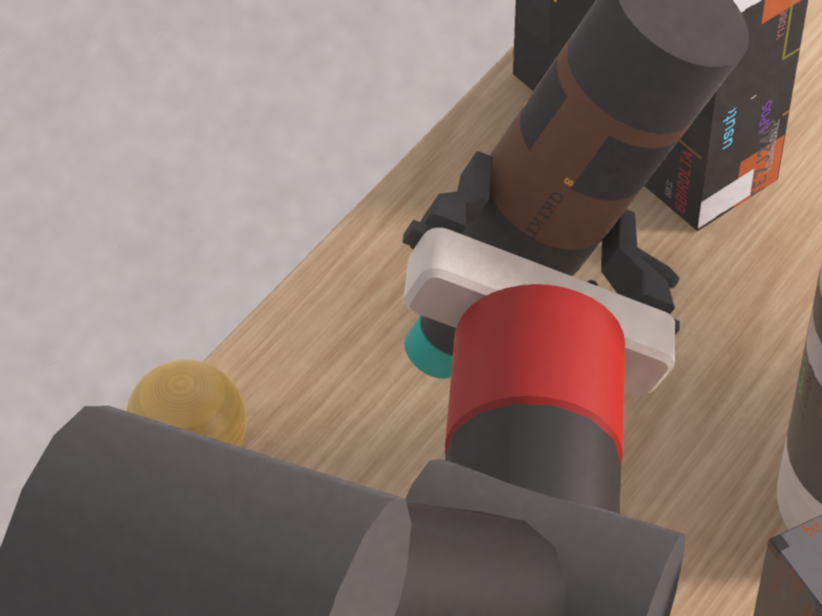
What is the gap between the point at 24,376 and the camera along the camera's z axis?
82.73 inches

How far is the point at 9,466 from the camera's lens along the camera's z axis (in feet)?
6.685

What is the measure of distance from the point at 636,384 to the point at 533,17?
1.077ft

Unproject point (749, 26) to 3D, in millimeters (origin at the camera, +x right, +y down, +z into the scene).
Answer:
(160, -133, 1095)

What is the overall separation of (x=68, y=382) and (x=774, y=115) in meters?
1.064

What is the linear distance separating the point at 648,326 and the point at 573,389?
0.082m

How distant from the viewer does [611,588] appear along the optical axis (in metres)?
0.796

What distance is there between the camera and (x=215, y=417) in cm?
106.1

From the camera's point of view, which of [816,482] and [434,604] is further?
[816,482]

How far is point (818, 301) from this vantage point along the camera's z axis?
0.973 metres

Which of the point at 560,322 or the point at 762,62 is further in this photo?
the point at 762,62

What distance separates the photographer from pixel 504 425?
85.9 centimetres

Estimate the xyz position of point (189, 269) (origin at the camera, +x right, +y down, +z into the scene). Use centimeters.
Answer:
(-20.8, -3.7, 218.1)

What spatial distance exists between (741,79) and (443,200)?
243mm

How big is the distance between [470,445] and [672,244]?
13.96 inches

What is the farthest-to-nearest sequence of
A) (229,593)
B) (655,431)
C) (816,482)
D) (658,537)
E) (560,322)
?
(655,431), (816,482), (560,322), (658,537), (229,593)

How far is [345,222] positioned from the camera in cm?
120.0

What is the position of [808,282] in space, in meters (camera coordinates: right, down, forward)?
(0.201, -0.013, 1.172)

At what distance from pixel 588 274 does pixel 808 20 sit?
22.7 cm

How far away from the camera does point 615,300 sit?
94.2cm

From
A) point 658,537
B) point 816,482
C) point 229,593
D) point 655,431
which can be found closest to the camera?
point 229,593

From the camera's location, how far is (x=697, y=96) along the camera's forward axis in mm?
906

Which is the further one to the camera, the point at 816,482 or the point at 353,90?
the point at 353,90
